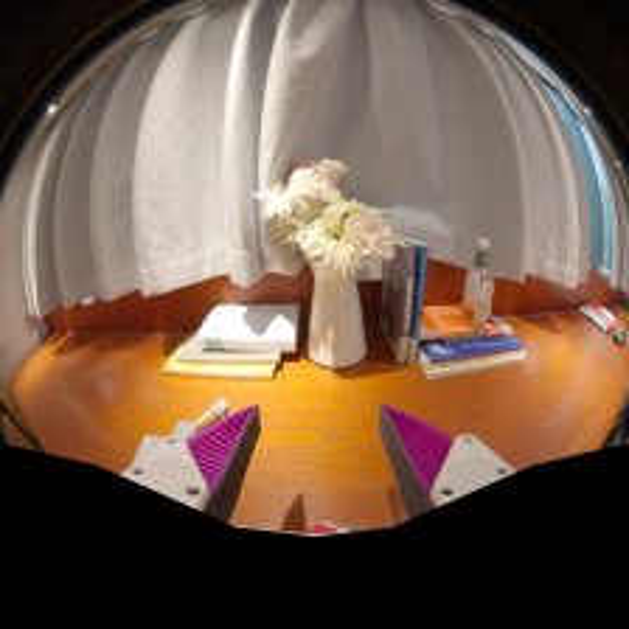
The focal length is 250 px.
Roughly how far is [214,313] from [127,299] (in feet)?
1.302

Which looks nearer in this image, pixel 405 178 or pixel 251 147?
pixel 251 147

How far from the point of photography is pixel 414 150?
1.495 ft

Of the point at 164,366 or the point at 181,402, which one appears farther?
the point at 164,366

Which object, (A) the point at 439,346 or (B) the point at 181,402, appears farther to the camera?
(A) the point at 439,346

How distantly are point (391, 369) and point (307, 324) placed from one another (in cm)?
25.2

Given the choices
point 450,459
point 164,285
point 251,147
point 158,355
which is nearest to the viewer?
point 450,459

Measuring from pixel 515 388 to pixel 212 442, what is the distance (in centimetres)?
51.4

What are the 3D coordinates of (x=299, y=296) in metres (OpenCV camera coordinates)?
(-0.040, -0.044, 0.619)

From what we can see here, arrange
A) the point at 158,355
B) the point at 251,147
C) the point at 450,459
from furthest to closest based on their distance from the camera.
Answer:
1. the point at 158,355
2. the point at 251,147
3. the point at 450,459

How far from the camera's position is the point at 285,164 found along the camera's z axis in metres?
0.384

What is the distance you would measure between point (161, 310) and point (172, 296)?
0.075m

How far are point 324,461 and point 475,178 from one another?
26.49 inches

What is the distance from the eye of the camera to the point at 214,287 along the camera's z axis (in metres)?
0.623

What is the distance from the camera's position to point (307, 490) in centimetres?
25.0

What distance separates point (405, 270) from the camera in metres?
0.413

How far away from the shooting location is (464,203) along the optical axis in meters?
0.487

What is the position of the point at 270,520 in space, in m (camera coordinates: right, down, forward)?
(-0.052, 0.245, 0.206)

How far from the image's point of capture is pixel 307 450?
0.312 metres

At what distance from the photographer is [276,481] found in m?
0.263

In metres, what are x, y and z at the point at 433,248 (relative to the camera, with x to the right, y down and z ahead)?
(0.295, -0.162, 0.545)

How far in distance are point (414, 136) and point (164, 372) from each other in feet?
2.689

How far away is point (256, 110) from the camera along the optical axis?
0.343 m
